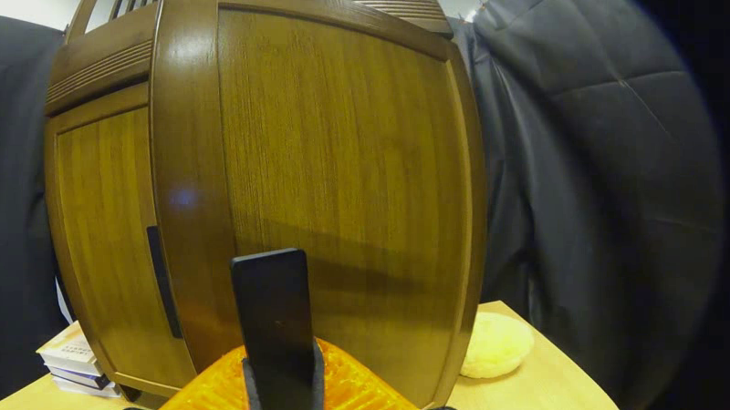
pixel 252,313 observed depth	4.1 inches
camera depth of pixel 119,322	10.3 inches
pixel 46,163 depth estimate	8.7 inches
pixel 203,163 z-depth	5.2 inches
camera depth of pixel 102,114	9.2 inches
pixel 235,156 camera range	5.9 inches
pixel 170,41 depth	4.3 inches
